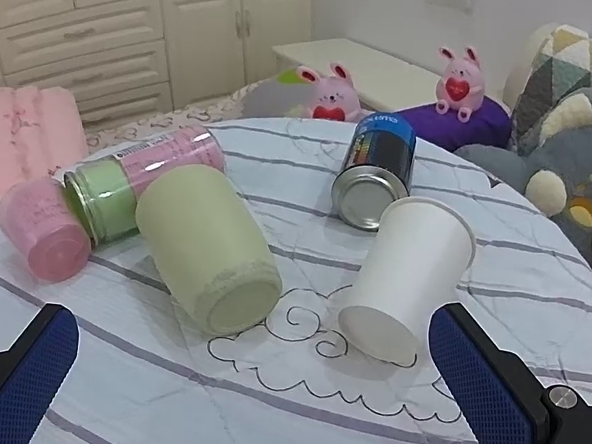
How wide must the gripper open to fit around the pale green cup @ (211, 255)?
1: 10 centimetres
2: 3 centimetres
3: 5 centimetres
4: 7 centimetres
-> 4
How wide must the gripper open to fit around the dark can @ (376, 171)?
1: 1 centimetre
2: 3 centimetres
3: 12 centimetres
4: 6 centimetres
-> 4
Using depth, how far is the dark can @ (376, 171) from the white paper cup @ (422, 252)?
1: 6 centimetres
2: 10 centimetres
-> 2
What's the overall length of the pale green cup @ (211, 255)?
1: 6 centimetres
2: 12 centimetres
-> 2
